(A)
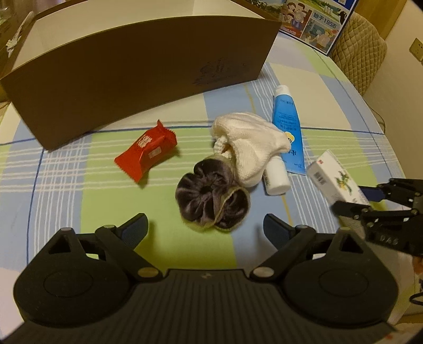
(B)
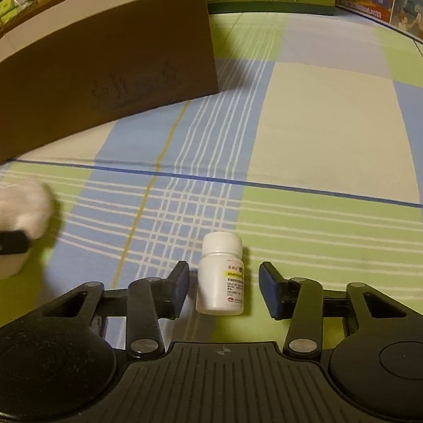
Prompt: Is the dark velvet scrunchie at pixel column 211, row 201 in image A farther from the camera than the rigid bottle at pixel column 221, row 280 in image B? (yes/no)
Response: Yes

